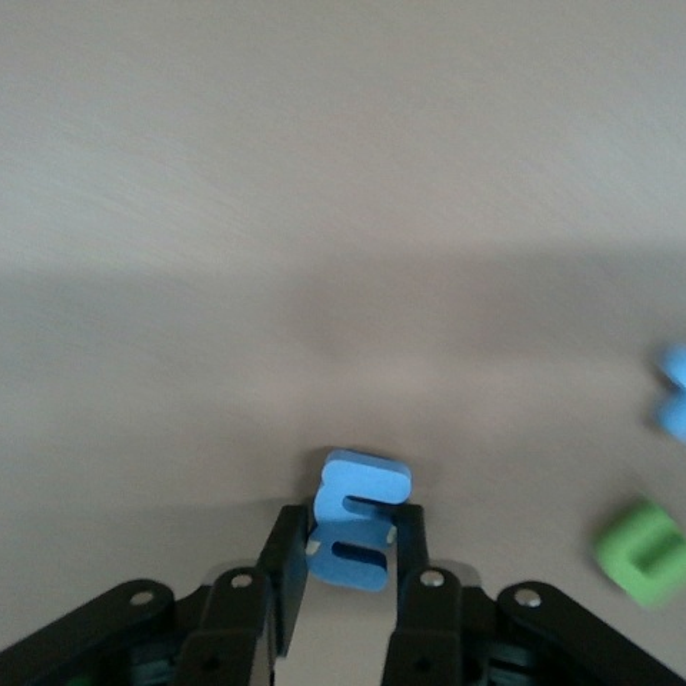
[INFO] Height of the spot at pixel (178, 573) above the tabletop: 0 inches
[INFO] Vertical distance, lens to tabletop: 6 inches
